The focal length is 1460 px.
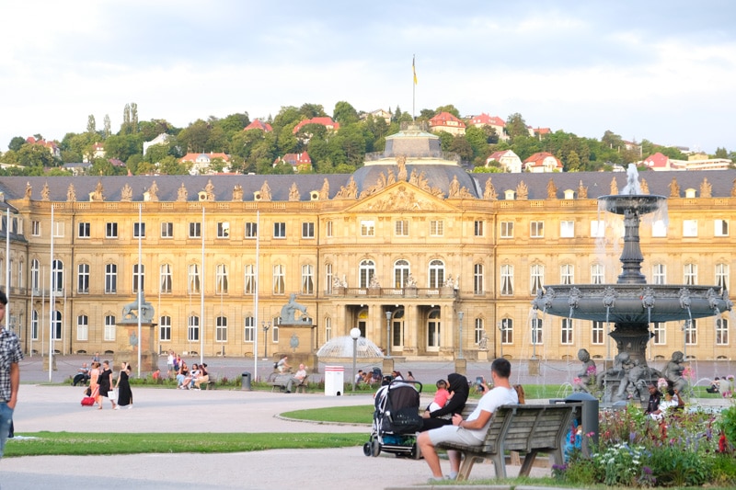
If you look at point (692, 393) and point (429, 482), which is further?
point (692, 393)

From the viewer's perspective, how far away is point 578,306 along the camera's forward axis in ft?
122

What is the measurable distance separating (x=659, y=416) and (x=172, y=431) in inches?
552

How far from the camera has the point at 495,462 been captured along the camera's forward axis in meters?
21.2

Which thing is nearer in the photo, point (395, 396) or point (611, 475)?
point (611, 475)

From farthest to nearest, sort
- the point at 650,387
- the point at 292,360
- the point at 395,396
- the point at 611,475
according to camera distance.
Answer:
the point at 292,360 > the point at 650,387 > the point at 395,396 > the point at 611,475

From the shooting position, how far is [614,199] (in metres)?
41.0

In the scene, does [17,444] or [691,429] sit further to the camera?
[17,444]

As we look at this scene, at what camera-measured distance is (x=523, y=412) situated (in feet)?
69.3

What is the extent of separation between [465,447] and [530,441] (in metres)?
1.05

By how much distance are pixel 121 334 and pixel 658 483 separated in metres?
56.4

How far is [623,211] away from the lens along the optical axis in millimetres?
41406

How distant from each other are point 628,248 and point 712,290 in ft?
10.8

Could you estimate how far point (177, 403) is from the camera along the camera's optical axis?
158ft

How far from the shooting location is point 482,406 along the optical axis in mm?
21062

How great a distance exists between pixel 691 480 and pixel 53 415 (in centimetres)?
2403

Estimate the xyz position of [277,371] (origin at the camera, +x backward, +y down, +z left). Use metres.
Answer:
(-62.44, 5.44, 3.89)

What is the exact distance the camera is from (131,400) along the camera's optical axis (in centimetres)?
4497

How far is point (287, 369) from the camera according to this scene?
62219 millimetres

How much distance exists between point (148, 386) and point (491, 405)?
41430 mm

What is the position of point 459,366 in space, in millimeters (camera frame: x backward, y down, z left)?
(-72188, 6021, -4539)

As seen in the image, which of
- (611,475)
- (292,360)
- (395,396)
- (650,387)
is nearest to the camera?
(611,475)

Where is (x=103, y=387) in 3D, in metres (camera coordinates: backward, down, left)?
(-45.44, 4.45, 8.25)
